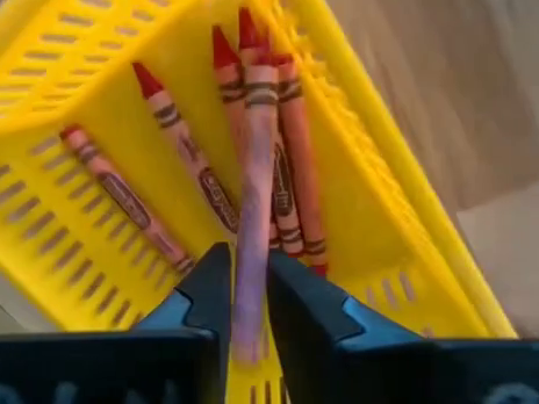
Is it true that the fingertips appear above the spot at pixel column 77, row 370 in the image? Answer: Yes.
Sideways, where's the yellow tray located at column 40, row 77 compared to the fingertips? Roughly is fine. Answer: Close to 6 centimetres to the left.
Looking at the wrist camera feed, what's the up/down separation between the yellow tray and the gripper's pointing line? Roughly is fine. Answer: It's 5 centimetres up.
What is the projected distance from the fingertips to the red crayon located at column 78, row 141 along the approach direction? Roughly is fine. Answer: 5 centimetres forward.
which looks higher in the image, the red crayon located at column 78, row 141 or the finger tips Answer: The red crayon located at column 78, row 141 is higher in the image.
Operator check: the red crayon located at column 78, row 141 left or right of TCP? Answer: Hmm, left.
